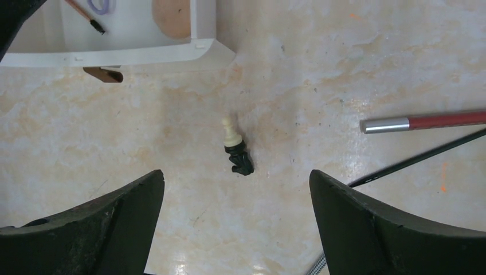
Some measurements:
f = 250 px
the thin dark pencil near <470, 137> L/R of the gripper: right
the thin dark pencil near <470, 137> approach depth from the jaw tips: 0.074 meters
